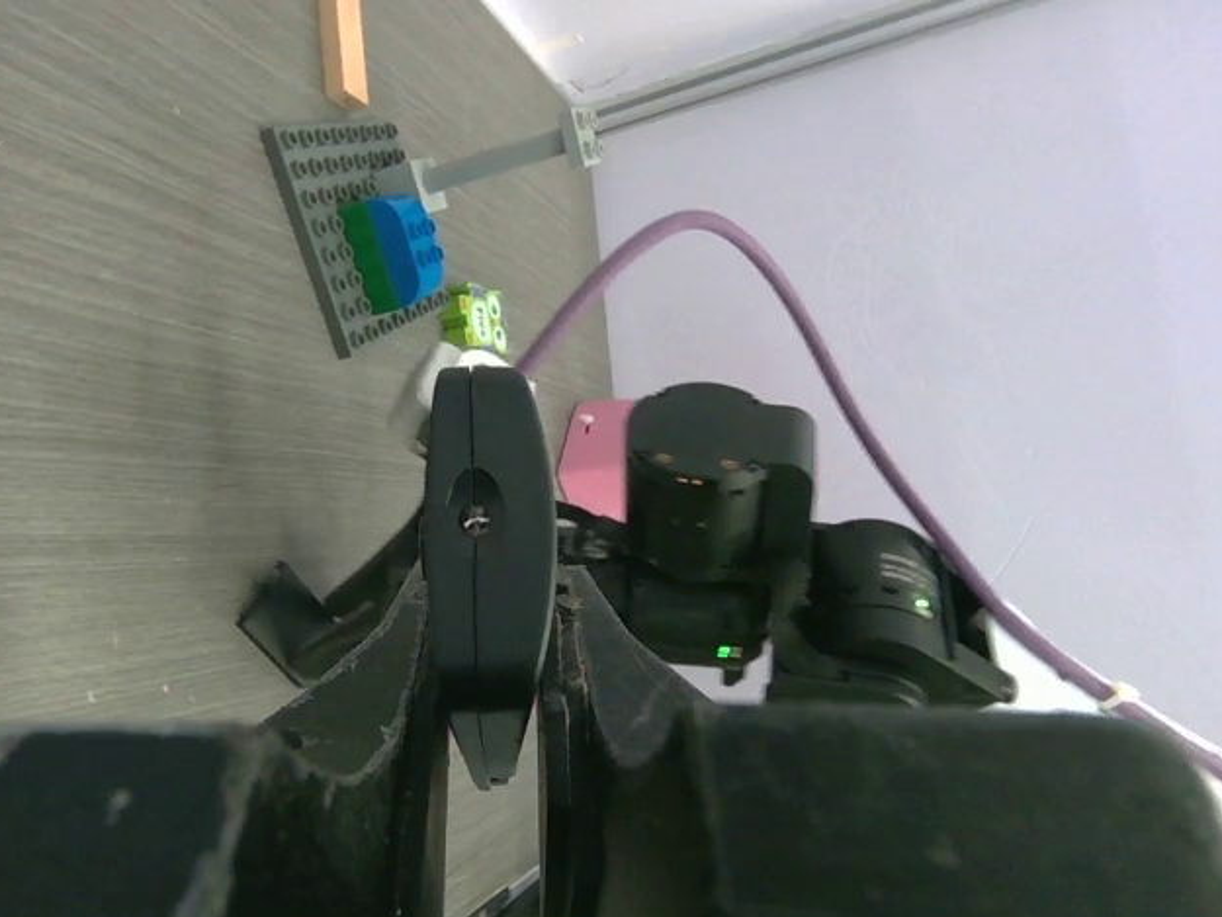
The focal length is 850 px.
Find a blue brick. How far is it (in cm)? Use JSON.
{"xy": [405, 229], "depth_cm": 47.4}
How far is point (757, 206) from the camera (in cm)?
89.7
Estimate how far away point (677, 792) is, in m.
0.04
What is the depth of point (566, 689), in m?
0.09
